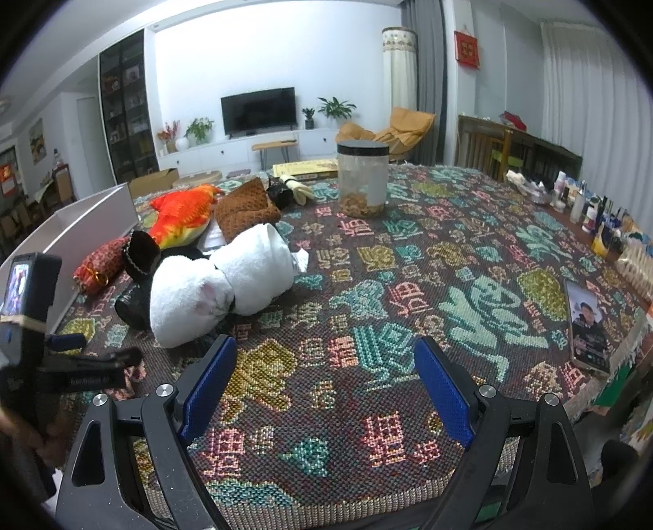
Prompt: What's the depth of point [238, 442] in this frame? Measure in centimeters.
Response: 13.8 centimeters

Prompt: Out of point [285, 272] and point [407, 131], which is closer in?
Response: point [285, 272]

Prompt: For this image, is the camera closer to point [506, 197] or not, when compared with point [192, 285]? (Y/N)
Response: N

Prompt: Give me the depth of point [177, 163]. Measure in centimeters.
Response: 254.1 centimeters

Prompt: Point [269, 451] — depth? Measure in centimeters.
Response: 13.4 centimeters

